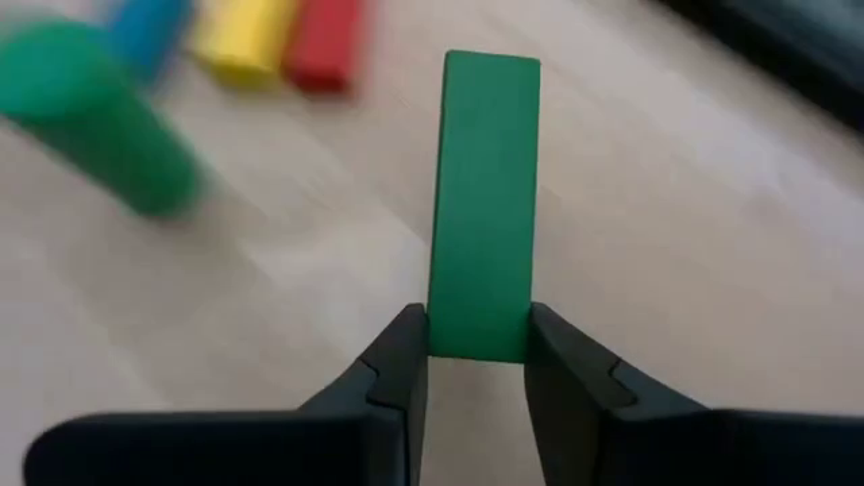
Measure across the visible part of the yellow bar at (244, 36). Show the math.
True span ≈ 3.2 cm
Edges: (200, 23), (283, 48)
Apparent span = √((283 − 200)² + (48 − 23)²) = 87 px
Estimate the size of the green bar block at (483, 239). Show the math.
True span ≈ 7.3 cm
Edges: (475, 358), (496, 56)
Apparent span = √((496 − 475)² + (358 − 56)²) = 303 px
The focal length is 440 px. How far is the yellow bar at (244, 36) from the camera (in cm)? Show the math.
Depth = focal length × true span / apparent span = 440 × 3.2 / 87 = 16.2 cm
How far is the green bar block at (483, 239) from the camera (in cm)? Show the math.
Depth = focal length × true span / apparent span = 440 × 7.3 / 303 = 10.6 cm
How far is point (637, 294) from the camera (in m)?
0.150
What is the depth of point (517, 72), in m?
0.107
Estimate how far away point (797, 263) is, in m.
0.157
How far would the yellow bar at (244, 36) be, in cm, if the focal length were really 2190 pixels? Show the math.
Depth = focal length × true span / apparent span = 2190 × 3.2 / 87 = 80.6 cm
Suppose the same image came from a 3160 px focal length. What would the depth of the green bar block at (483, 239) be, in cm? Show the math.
Depth = focal length × true span / apparent span = 3160 × 7.3 / 303 = 76.1 cm
